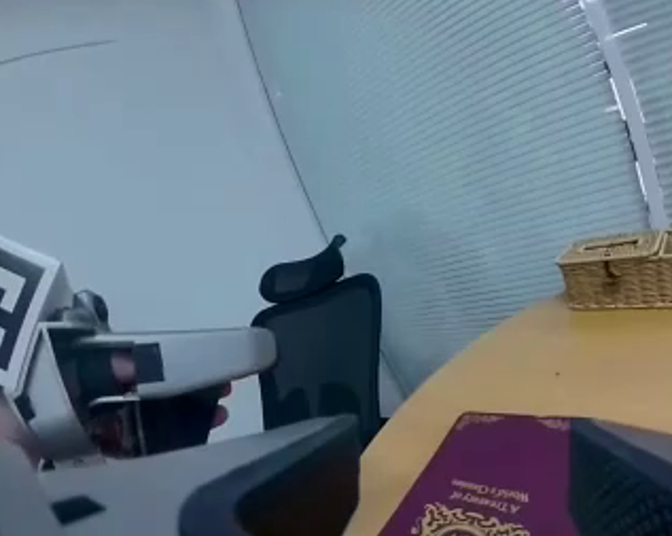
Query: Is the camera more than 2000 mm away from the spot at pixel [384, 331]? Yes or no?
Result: No.
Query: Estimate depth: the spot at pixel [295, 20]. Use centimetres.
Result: Approx. 94.6 cm.
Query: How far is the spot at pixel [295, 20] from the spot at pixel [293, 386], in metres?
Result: Approx. 1.137 m.
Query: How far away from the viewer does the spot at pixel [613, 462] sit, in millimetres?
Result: Approx. 46 mm.
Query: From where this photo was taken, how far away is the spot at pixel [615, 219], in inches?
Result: Approx. 19.2 in.
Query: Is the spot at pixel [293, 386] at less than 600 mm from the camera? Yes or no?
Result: No.
